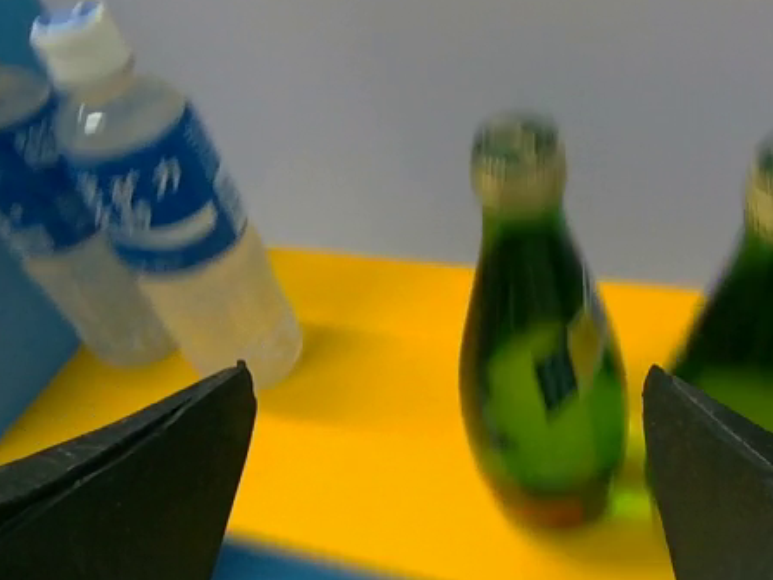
Q1. gripper aperture needed for the green bottle at (542, 374)?
A: 1.9 inches
B: 3.4 inches
A1. A

